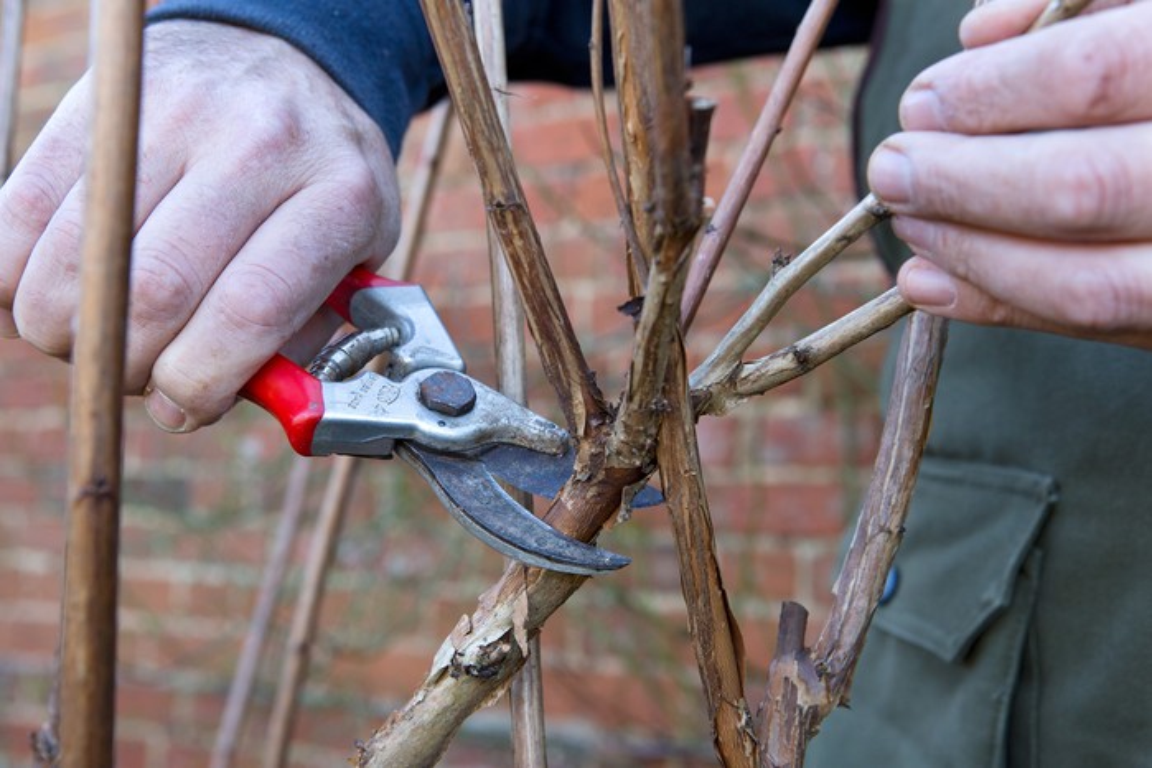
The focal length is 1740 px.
### What depth does the camera see the pruning shears at, in mm? Number only.
453

### Estimate the camera's range to the metal spring. Use mm. Number only.
465

### What depth would a depth sensor at the camera report for the metal blade at (503, 516), in mm? Number only.
422

### How far is the red handle at (289, 399) from where the picture was taken, in mm? Number only.
448

### Is the pale dried stem at (801, 355) nearer the camera than pixel (679, 135), or is it the reverse?
pixel (679, 135)

### Can you tell how far pixel (1081, 511) is from the camera, in mm? Number only.
502

